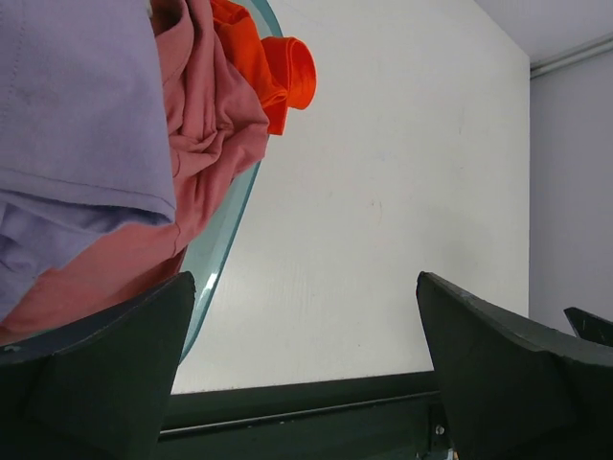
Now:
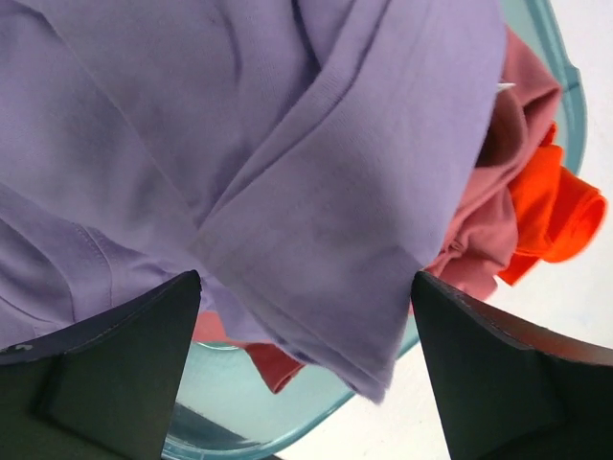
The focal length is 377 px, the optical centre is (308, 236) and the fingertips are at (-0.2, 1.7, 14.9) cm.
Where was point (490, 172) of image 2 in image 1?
[176, 34]
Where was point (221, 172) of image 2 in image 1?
out of view
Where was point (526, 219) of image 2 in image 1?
[254, 77]
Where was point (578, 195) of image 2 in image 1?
[283, 47]
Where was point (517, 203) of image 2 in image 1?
[243, 69]
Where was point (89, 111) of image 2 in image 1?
out of view
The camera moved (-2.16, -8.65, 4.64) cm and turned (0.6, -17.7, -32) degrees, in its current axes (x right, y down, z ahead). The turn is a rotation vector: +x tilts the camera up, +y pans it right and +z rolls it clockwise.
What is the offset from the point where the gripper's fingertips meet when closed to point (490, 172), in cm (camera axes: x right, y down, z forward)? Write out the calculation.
Same point in image 1: (176, 34)
Lens distortion: small
With the camera's turn undone = (176, 34) rotated by (-0.6, 17.7, 32) degrees = (414, 34)
Parallax in y = 34 − 172 = -138 px
Pixels from centre = 34 − 236 = -202 px
Depth = (focal length × move down − pixels from centre × move ahead) / parallax = (377 × (-8.65) − (-202) × 4.64) / (-138) = (-3261.05 − (-937.28)) / (-138) = -2323.77 / (-138) = 16.8 cm
Right of the camera = (x − centre x) × depth / focal length = (490 − 308) × 16.8 / 377 = 8.1 cm
Down from the camera = (y − centre y) × depth / focal length = (172 − 236) × 16.8 / 377 = -2.9 cm
Offset = (right, down, depth) − fingertips = (8.1, -2.9, 16.8) − (-0.2, 1.7, 14.9) = (8.3, -4.6, 1.9) cm
Between the fingers? no
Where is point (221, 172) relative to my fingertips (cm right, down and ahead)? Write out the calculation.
Same point in image 1: out of view, so can't triangulate
Depth by eye ≈ 13.1 cm
Right of the camera = (x − centre x) × depth / focal length = (221 − 308) × 13.1 / 377 = -3.0 cm
Down from the camera = (y − centre y) × depth / focal length = (172 − 236) × 13.1 / 377 = -2.2 cm
Offset = (right, down, depth) − fingertips = (-3.0, -2.2, 13.1) − (-0.2, 1.7, 14.9) = (-2.8, -3.9, -1.8) cm
Between the fingers? no
